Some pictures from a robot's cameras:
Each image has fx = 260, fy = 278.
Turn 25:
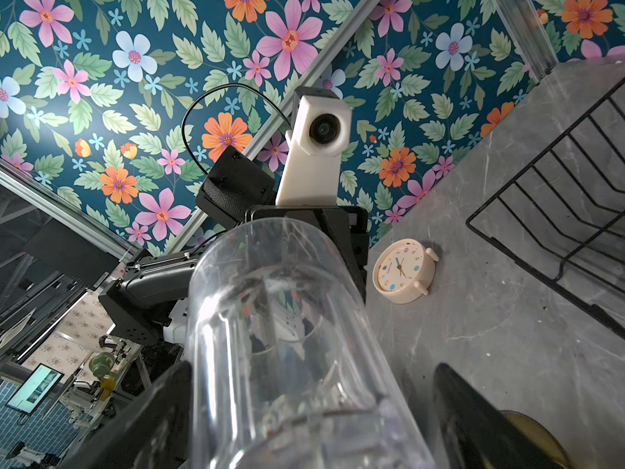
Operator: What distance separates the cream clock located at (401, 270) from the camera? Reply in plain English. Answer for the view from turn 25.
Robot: It's 0.537 m away.
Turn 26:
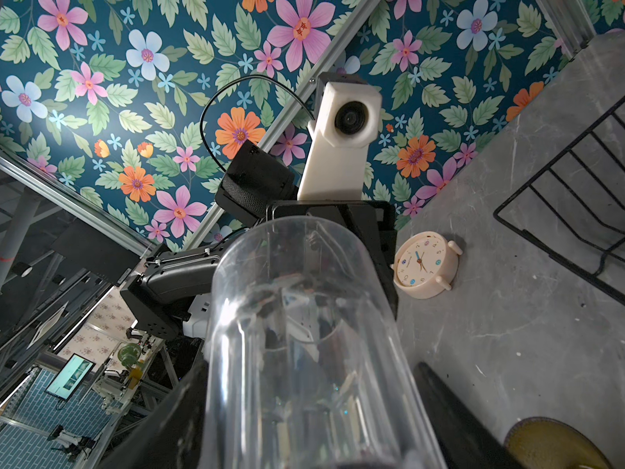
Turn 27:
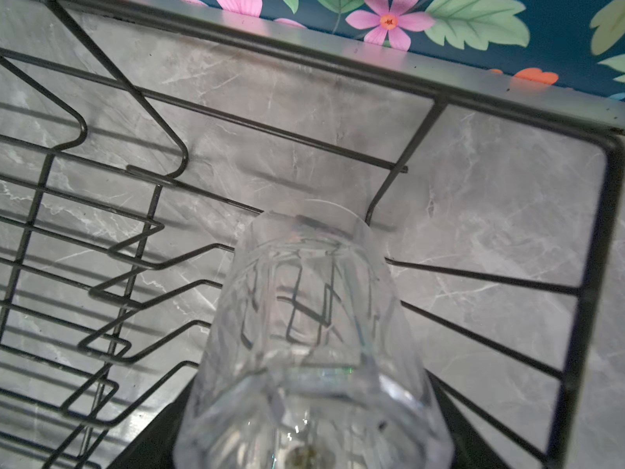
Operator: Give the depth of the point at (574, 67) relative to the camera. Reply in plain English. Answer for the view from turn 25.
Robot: Roughly 0.536 m.
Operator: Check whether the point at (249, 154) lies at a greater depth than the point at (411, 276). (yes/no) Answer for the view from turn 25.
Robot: Yes.
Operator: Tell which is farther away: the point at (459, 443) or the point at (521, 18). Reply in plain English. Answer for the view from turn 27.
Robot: The point at (521, 18), I'd say.
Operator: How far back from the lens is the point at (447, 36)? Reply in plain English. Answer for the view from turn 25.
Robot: Somewhere near 0.593 m.
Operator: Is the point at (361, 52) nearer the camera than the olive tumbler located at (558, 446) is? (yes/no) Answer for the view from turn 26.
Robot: No.
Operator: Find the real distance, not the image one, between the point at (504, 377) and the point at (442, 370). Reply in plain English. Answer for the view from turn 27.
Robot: 0.046 m or so.
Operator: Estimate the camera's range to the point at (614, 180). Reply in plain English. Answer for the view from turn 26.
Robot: Looks like 0.362 m.
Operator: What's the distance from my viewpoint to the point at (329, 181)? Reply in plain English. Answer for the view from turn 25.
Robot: About 0.195 m from the camera.
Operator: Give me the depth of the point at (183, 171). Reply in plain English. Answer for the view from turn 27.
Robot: That's 0.192 m.
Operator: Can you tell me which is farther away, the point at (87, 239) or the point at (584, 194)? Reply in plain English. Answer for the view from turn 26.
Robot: The point at (87, 239) is the more distant one.
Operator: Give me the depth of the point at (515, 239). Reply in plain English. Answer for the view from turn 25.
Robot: I'd estimate 0.425 m.
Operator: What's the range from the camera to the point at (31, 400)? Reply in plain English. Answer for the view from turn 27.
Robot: 0.186 m from the camera.
